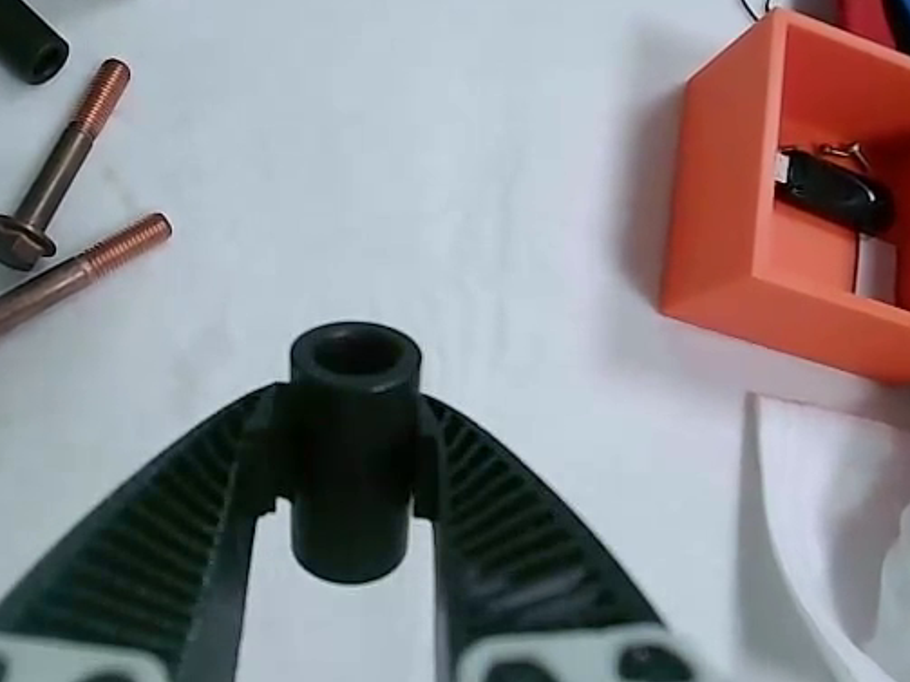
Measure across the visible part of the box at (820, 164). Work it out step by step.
True size ≈ 11.4 cm
Opposite edges: (798, 356), (836, 29)
Apparent size = √((836 - 798)² + (356 - 29)²) = 329 px
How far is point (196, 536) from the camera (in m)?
0.099
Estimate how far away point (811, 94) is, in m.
0.306
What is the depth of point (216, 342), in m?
0.253
